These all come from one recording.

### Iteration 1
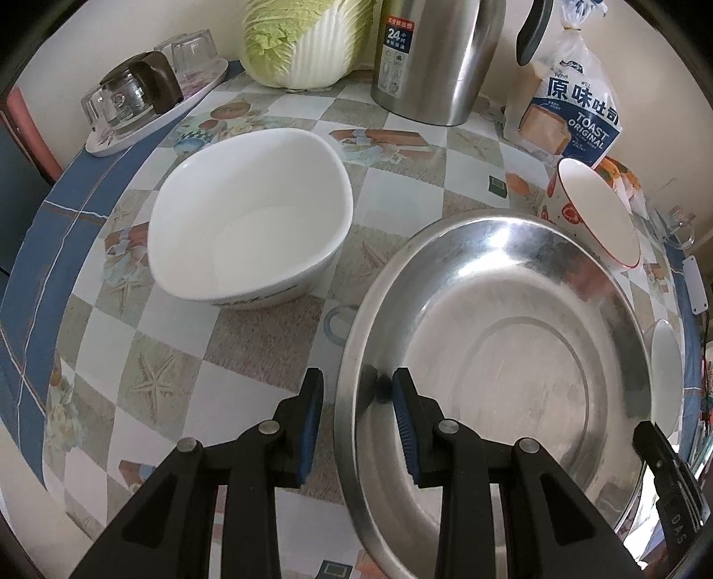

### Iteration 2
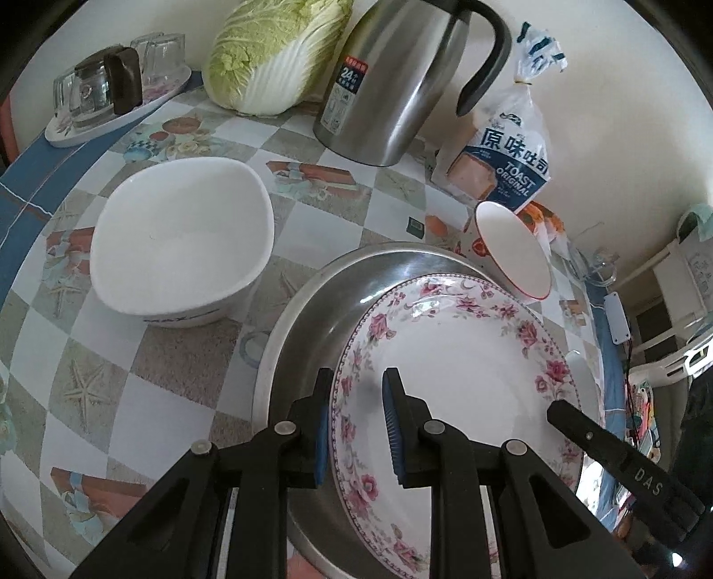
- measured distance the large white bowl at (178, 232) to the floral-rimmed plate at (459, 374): 222 millimeters
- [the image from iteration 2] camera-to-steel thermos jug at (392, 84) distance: 208 millimeters
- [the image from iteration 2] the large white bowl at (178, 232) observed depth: 172 millimeters
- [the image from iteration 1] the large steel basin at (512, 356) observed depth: 144 millimeters
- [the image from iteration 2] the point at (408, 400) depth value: 95 millimeters
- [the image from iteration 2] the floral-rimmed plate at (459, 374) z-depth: 155 millimeters
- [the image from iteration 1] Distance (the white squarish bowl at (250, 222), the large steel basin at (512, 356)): 199 millimeters
